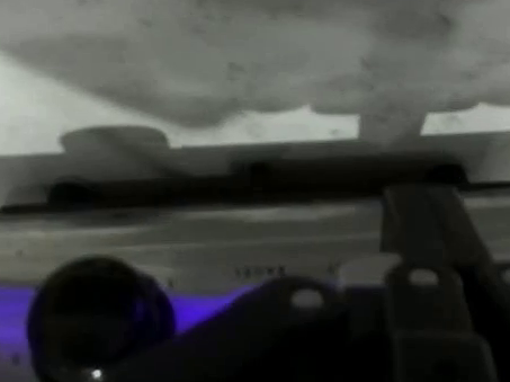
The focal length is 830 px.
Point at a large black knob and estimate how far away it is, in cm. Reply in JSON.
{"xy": [99, 317], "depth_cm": 16.3}
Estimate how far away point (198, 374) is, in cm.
10.2
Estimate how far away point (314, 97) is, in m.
0.19
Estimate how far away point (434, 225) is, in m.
0.15
